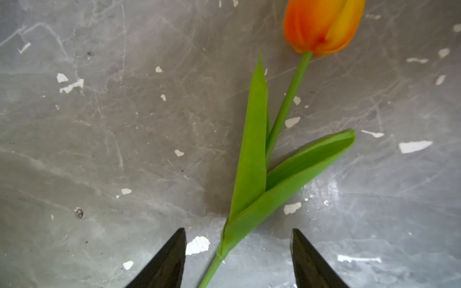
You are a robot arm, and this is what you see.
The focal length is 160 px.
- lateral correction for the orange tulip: Right
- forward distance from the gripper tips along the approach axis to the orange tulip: 2.6 cm
